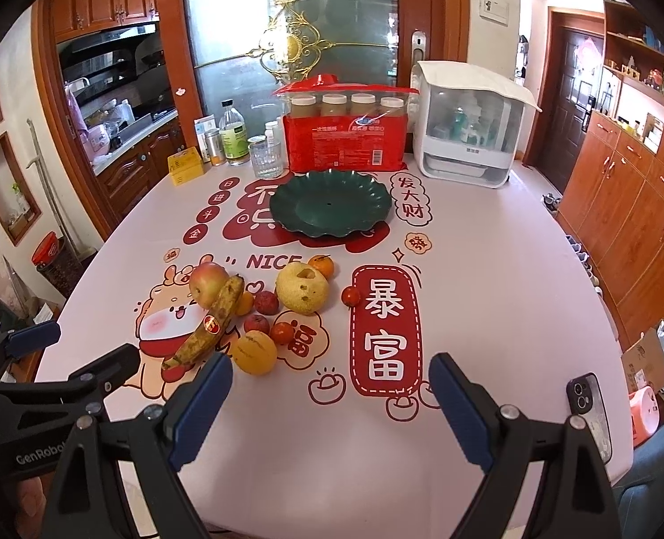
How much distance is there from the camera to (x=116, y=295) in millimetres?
404

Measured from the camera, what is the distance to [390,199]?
51.2cm

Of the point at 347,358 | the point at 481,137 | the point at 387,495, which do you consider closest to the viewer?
the point at 387,495

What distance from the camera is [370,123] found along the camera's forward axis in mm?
545

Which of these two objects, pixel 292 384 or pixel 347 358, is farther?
pixel 347 358

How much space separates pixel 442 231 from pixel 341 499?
0.463m

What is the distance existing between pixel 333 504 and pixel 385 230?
17.23 inches

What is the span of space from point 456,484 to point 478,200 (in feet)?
1.890

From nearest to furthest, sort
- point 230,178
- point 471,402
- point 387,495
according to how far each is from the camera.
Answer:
point 471,402
point 387,495
point 230,178

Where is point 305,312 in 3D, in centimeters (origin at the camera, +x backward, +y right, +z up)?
(-34.8, -3.4, -5.6)

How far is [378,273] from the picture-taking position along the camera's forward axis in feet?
1.373

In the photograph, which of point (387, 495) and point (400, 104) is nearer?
point (387, 495)

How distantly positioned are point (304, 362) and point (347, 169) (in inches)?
19.02

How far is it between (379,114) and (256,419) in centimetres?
61.8

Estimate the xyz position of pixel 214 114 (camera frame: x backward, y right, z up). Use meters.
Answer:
(-0.710, -0.374, 0.500)

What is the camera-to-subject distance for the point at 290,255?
1.478ft

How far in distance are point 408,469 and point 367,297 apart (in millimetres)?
241

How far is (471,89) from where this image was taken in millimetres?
427

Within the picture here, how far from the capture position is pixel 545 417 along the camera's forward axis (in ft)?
0.789

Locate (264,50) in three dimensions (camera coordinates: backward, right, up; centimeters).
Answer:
(-56.2, -18.6, 61.8)

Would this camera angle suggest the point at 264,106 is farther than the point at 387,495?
Yes

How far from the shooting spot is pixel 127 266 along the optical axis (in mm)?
456

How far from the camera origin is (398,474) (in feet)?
0.741
